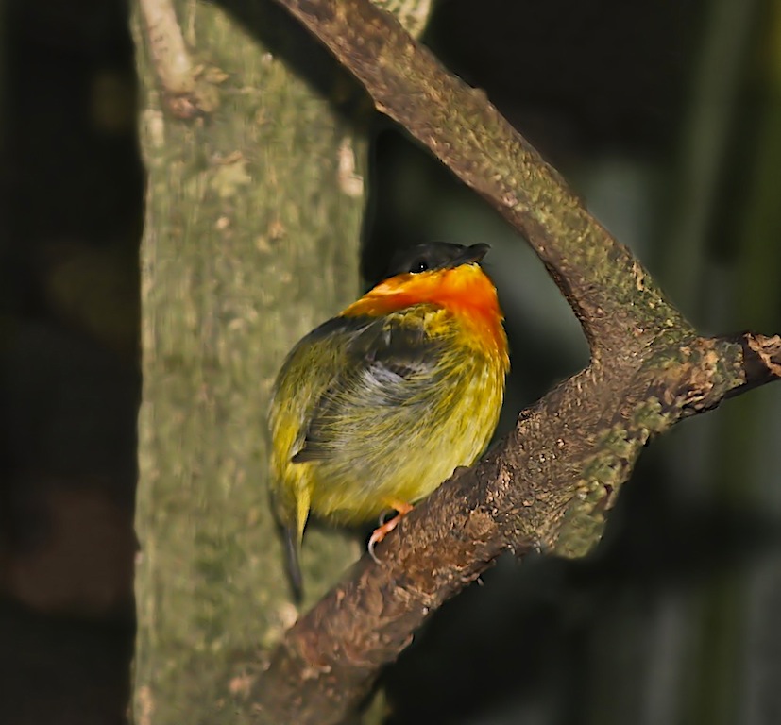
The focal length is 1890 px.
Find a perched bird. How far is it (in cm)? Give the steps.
Location: (388, 396)
Opposite edges: (289, 568), (487, 245)
Span in pixels = √((487 − 289)² + (568 − 245)²) = 379 px
Actual span ≈ 8.5 cm
Depth = focal length × actual span ÷ span in pixels = 1890 × 8.5 ÷ 379 = 42.4 cm
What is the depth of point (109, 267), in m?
0.59
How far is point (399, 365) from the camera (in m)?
0.42
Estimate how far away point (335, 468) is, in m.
0.42
